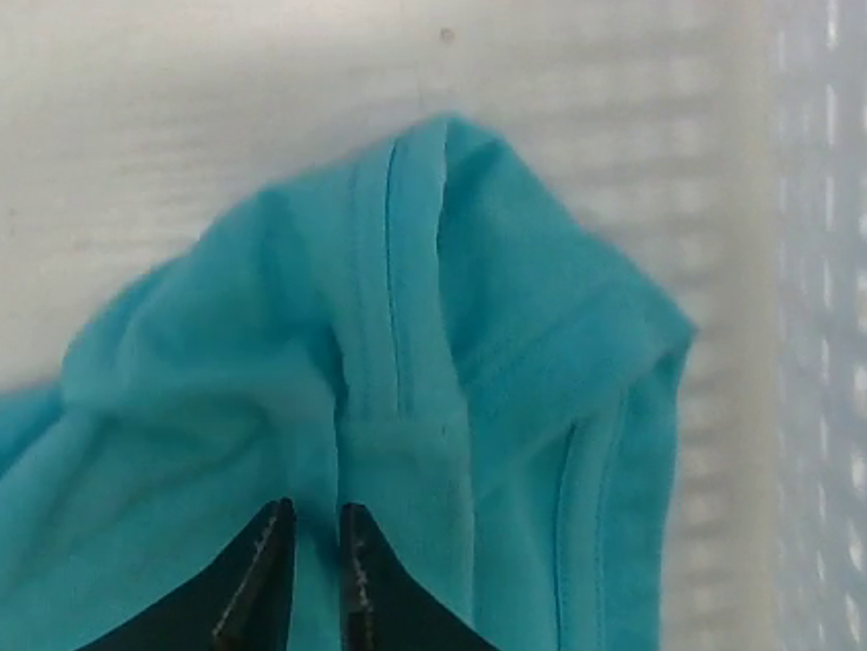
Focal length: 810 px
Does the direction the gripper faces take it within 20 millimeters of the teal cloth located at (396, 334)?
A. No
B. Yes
A
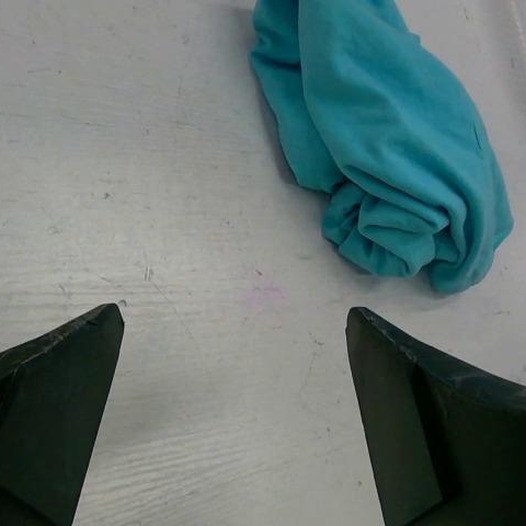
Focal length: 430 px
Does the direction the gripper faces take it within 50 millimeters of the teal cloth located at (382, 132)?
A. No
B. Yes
A
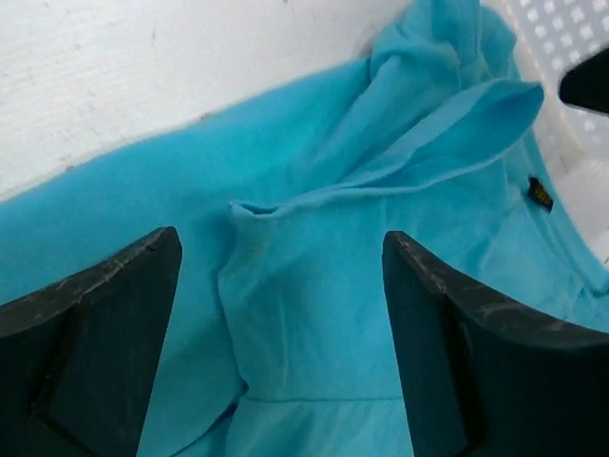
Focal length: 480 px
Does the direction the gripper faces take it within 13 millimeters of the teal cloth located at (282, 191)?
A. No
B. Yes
A
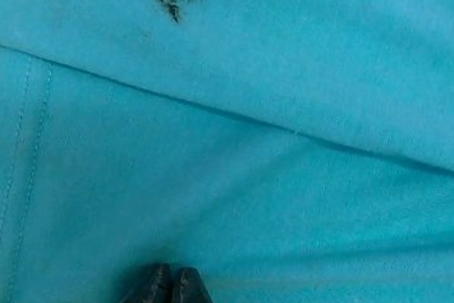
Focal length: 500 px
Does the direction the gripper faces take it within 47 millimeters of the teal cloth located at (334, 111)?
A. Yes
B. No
B
